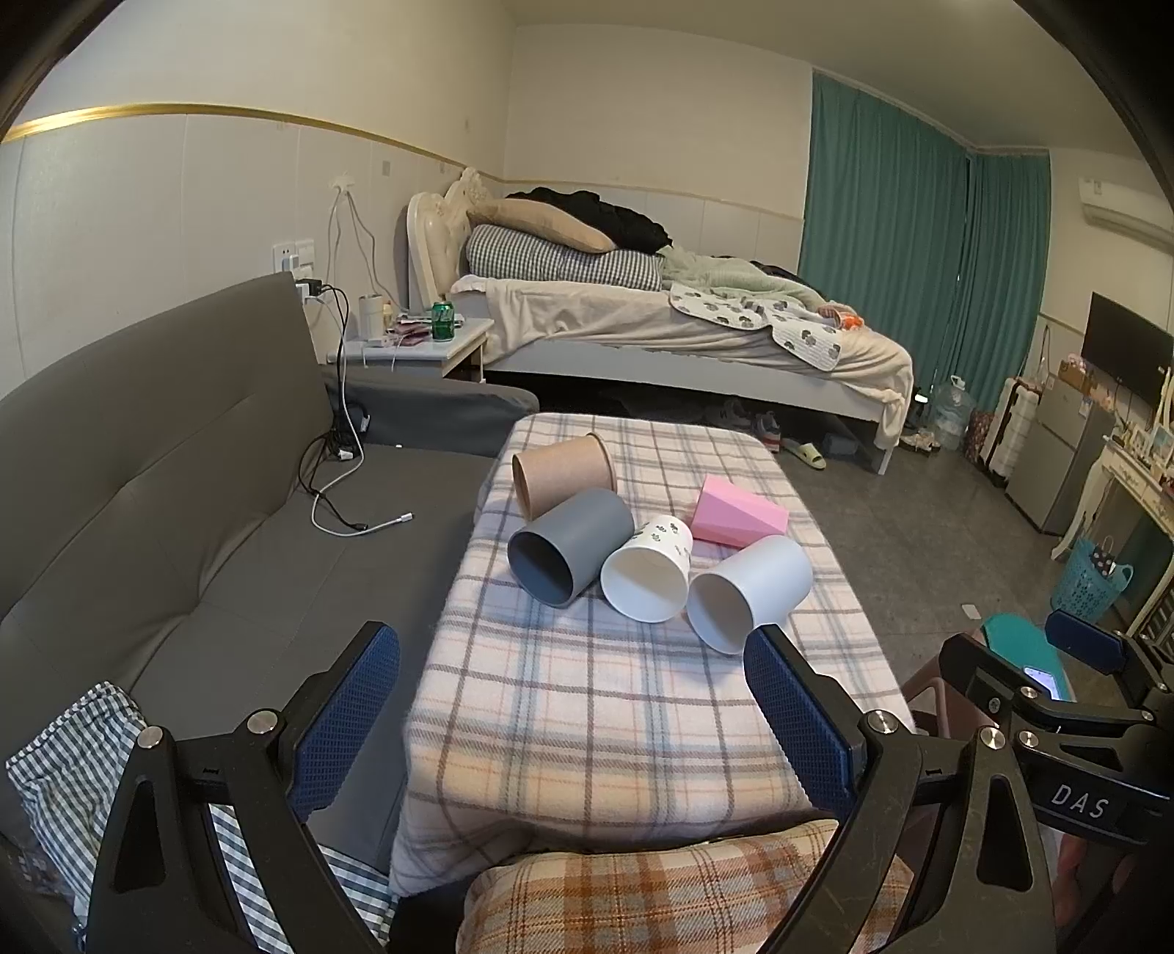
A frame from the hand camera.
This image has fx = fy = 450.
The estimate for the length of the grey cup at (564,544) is 11.6 cm.
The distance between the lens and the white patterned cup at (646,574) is 35.2 cm.
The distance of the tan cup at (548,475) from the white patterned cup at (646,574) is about 14.0 cm.
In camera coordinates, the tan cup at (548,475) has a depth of 43.1 cm.
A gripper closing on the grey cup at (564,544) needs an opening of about 6.5 cm.
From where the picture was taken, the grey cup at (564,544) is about 34.5 cm away.
